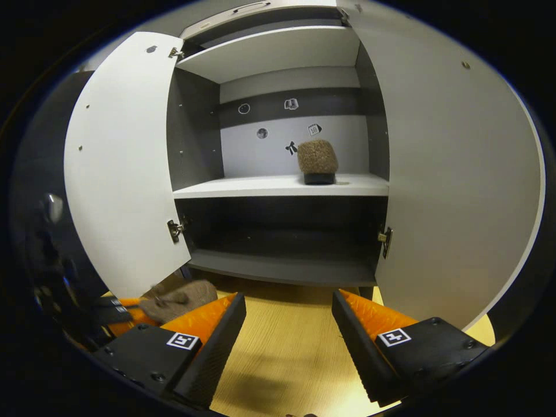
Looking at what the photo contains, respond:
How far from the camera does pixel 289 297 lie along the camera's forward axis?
433 millimetres

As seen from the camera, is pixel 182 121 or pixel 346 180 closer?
pixel 346 180

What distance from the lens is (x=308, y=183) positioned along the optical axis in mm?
319

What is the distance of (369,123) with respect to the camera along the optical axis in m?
0.43

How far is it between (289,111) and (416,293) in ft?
1.96

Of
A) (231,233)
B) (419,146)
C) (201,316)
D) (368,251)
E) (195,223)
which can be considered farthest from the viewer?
(231,233)

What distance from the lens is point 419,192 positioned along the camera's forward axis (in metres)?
0.17

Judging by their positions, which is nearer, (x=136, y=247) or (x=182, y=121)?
(x=136, y=247)

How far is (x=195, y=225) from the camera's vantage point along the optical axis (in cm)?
48.4

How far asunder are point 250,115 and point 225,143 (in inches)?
5.68

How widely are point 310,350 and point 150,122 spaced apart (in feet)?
2.10

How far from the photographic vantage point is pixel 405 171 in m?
0.20

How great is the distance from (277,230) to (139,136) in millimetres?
504

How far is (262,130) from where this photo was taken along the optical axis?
55.1 cm

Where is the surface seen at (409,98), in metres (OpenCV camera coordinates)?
(0.164, -0.161, 0.148)

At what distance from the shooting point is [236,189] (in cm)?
34.2

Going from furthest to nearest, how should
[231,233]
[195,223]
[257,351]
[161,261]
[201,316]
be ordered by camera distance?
[231,233] → [195,223] → [161,261] → [257,351] → [201,316]

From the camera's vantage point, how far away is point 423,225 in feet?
0.51

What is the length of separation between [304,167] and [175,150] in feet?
1.11

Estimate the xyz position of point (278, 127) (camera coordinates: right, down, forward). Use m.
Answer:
(0.001, -0.290, 0.535)

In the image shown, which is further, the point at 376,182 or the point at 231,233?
the point at 231,233

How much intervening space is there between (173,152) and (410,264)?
21.23 inches

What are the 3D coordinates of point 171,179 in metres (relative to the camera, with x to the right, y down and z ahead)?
(-0.262, -0.081, 0.398)
